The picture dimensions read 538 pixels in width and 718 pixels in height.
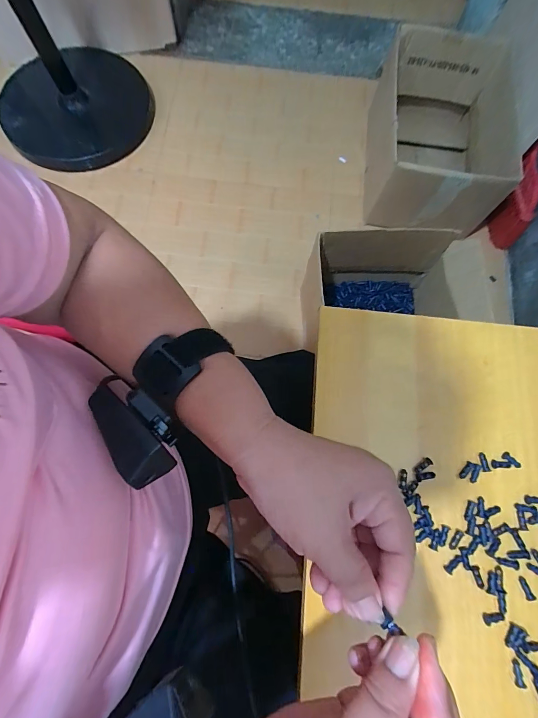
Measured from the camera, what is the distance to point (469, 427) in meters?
0.312

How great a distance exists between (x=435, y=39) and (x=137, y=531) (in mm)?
1153

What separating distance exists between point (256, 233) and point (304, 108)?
0.491m

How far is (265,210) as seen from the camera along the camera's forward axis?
3.149 feet

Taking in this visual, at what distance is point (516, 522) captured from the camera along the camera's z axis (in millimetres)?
294

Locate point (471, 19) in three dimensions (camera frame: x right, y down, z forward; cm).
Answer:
(60.0, -100.8, 102.0)

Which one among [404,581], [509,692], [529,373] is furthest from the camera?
[529,373]

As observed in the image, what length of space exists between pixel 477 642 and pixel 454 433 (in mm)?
161

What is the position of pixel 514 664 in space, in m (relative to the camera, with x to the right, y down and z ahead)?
(0.191, 0.238, 0.268)

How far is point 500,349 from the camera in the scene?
33.2 cm

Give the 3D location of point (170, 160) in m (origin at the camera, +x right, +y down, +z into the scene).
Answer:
(-0.272, -0.547, 0.949)

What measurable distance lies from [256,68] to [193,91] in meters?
0.208

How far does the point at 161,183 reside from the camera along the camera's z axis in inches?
38.81

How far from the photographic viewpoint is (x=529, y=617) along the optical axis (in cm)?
27.6

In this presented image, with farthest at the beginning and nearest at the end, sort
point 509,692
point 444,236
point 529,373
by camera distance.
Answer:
point 444,236, point 529,373, point 509,692

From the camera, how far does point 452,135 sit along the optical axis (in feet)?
3.308

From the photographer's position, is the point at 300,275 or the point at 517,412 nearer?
the point at 517,412

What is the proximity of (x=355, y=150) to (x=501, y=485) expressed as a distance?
3.344 ft

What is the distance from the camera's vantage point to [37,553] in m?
0.178

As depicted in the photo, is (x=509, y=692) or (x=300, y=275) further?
(x=300, y=275)

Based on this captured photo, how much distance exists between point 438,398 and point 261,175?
0.906 metres

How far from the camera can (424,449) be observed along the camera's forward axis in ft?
1.005

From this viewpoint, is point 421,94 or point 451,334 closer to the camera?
point 451,334
